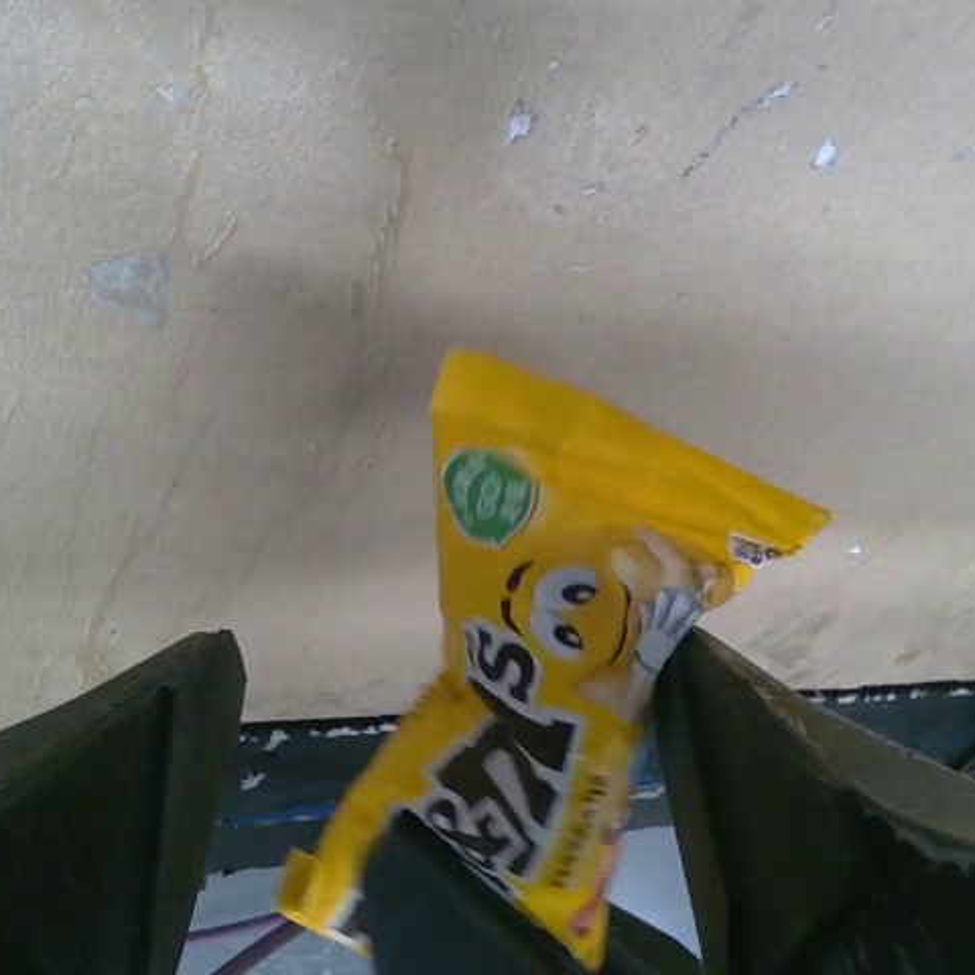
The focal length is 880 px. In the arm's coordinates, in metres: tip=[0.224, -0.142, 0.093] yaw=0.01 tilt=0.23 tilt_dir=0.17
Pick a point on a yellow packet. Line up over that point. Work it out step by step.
Yellow packet: at (610, 529)
Going straight down, the gripper lands at: (448, 643)
Offset right in the image ≈ 0.025 m
Offset up in the image ≈ 0.028 m
Image right, in the arm's axes = (cos(yaw), sin(yaw)) = (cos(0.01), sin(0.01)) = (1.000, 0.010)
Image up, in the arm's axes = (-sin(yaw), cos(yaw)) = (-0.010, 1.000)
Move = offset right · image right + offset up · image up = 0.025 · (1.000, 0.010) + 0.028 · (-0.010, 1.000) = (0.025, 0.028) m
Target = tip + move = (0.224, -0.142) + (0.025, 0.028) = (0.249, -0.114) m
Length of the move = √(0.025² + 0.028²) = 0.038 m
Lined up before the move (within 0.02 m)? 0.038 ≥ 0.02, so no
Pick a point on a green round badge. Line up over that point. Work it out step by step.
Green round badge: at (490, 488)
Going straight down, the gripper lands at: (448, 643)
Offset right in the image ≈ 0.009 m
Offset up in the image ≈ 0.030 m
Image right, in the arm's axes = (cos(yaw), sin(yaw)) = (cos(0.01), sin(0.01)) = (1.000, 0.010)
Image up, in the arm's axes = (-sin(yaw), cos(yaw)) = (-0.010, 1.000)
Move = offset right · image right + offset up · image up = 0.009 · (1.000, 0.010) + 0.030 · (-0.010, 1.000) = (0.009, 0.030) m
Target = tip + move = (0.224, -0.142) + (0.009, 0.030) = (0.233, -0.112) m
Length of the move = √(0.009² + 0.030²) = 0.031 m
Lined up before the move (within 0.02 m)? 0.031 ≥ 0.02, so no
